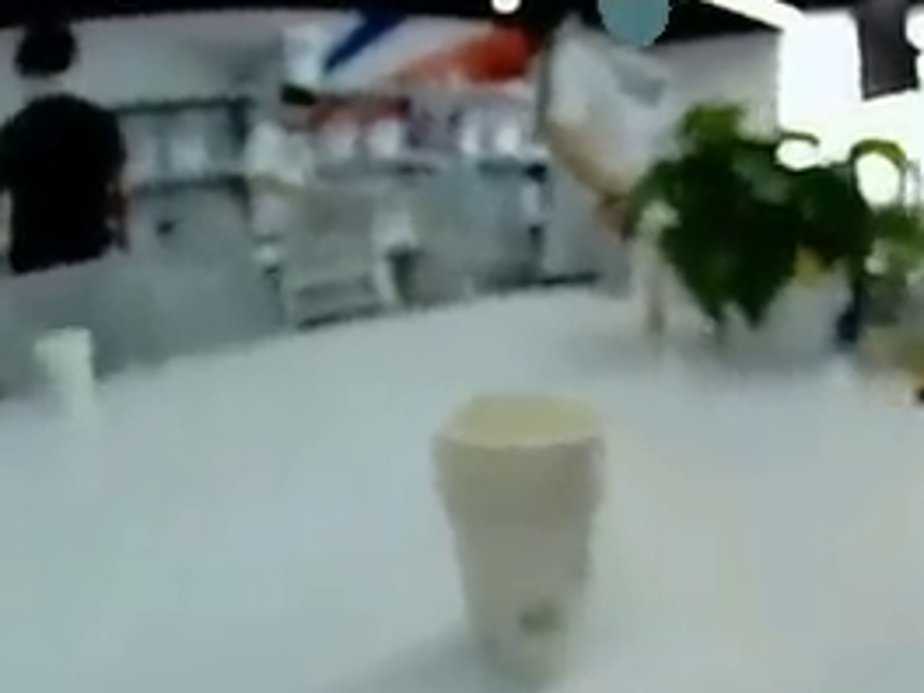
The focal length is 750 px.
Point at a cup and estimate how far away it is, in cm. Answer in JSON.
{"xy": [516, 456], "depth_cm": 27.2}
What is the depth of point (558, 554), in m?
0.291
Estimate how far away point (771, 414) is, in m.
0.667
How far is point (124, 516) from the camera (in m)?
0.491
